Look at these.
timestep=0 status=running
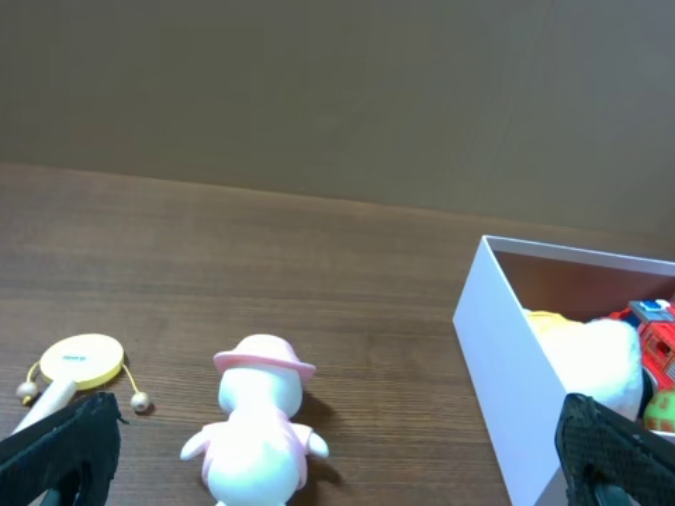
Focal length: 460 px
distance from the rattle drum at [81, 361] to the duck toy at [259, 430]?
14.7 centimetres

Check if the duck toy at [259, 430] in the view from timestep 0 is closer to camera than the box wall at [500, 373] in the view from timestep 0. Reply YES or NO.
YES

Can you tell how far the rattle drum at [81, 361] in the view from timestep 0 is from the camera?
30.6 centimetres

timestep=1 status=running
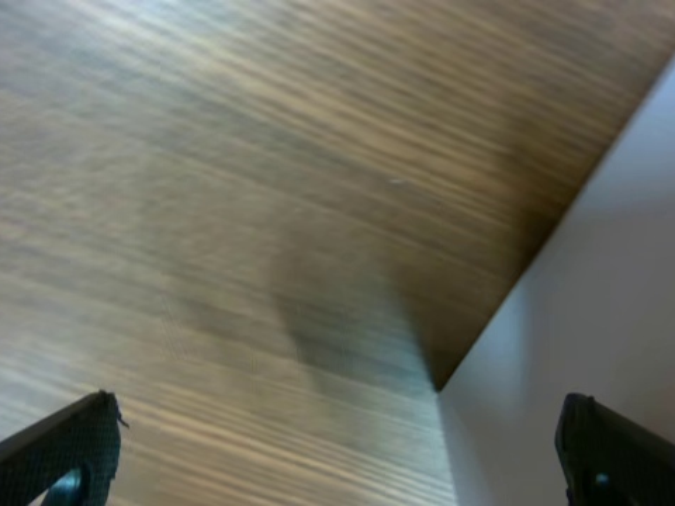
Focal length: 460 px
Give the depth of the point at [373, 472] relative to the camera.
20.8 centimetres

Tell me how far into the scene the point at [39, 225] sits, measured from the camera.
15.4 centimetres

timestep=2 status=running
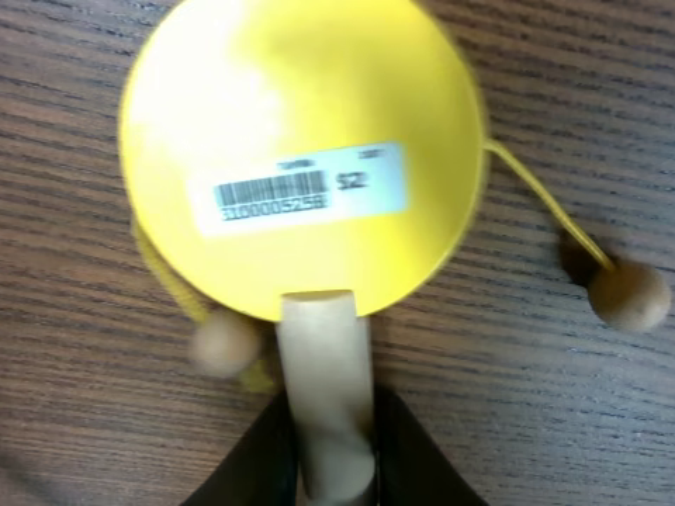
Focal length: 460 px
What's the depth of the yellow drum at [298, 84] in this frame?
6.1 centimetres

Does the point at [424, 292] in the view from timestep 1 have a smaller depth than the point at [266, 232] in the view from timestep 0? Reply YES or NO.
YES

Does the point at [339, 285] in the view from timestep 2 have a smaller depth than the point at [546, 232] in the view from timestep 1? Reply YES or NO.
YES

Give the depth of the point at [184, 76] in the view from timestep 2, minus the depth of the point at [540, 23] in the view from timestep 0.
-46.2 centimetres

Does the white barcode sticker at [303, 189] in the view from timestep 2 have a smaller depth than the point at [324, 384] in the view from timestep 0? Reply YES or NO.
YES

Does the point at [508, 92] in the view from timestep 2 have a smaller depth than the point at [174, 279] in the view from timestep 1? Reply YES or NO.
YES

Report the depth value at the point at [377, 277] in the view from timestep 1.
15.8 centimetres

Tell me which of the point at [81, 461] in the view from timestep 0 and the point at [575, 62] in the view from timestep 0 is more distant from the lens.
the point at [575, 62] in the view from timestep 0

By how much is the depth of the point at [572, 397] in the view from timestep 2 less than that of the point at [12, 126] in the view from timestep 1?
4.3 centimetres

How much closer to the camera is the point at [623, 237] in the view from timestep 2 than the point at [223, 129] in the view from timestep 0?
49.3 centimetres

